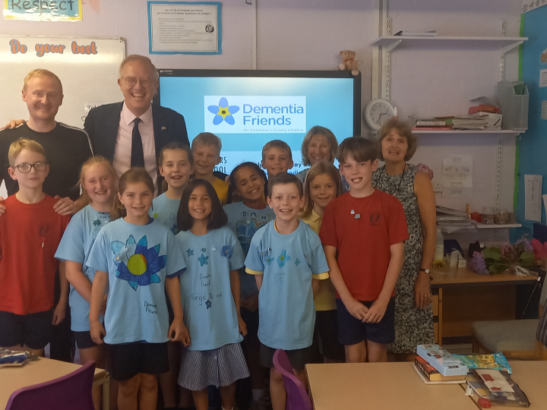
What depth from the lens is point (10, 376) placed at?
164 centimetres

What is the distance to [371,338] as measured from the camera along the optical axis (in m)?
2.11

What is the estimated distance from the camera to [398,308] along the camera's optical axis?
2357 millimetres

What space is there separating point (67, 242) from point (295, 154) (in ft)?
5.45

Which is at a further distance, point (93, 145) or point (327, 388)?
point (93, 145)

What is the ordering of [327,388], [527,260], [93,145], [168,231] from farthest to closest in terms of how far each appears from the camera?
[527,260] > [93,145] > [168,231] > [327,388]

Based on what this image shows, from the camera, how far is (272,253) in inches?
81.1

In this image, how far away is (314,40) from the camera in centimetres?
339

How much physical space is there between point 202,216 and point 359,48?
1.98 meters

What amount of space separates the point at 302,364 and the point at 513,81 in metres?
2.64

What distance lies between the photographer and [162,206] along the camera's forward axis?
89.8 inches

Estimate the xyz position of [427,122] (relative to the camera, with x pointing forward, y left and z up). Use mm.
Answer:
(3254, -1050, 562)

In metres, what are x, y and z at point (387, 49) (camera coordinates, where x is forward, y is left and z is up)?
(3.40, -0.81, 1.11)

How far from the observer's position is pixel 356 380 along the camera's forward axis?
5.19ft

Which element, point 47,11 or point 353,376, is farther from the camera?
point 47,11

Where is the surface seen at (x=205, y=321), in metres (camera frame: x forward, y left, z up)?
(2.10, 0.29, -0.50)

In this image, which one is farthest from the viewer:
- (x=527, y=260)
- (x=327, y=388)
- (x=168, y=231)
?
(x=527, y=260)

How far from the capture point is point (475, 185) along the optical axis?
357cm

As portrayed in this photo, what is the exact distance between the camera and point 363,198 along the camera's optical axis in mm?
2107

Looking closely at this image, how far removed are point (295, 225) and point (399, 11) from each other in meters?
2.13

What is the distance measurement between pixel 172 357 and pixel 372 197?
4.16ft

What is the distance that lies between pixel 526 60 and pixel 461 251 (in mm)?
1457
